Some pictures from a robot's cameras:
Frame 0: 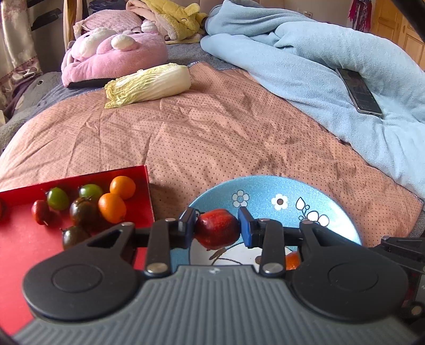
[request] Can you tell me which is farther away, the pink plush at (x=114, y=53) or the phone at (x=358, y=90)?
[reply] pink plush
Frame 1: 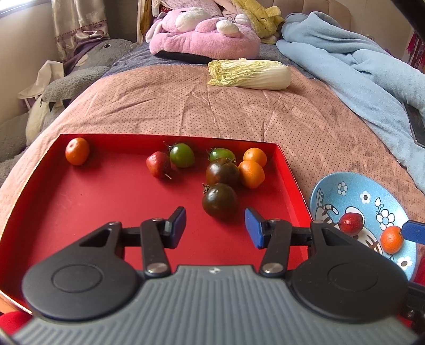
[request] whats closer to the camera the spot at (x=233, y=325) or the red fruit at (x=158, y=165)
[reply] spot at (x=233, y=325)
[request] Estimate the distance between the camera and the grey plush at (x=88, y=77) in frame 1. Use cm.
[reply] 66.1
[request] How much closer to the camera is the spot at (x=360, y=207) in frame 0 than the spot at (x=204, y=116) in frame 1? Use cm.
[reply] 12.5
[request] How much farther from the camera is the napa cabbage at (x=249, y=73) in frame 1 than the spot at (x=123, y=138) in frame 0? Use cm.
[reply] 10.9
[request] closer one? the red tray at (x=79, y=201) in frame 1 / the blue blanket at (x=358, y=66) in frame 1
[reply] red tray
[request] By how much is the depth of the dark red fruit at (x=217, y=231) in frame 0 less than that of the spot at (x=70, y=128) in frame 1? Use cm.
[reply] 16.0
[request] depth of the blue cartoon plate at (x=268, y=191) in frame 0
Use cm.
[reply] 24.1
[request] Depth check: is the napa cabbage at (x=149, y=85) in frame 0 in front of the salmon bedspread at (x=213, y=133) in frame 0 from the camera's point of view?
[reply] No
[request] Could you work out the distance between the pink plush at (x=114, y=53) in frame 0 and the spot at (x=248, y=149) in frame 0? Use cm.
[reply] 44.6
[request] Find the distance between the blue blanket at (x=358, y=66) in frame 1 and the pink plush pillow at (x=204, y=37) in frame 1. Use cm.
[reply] 52.4
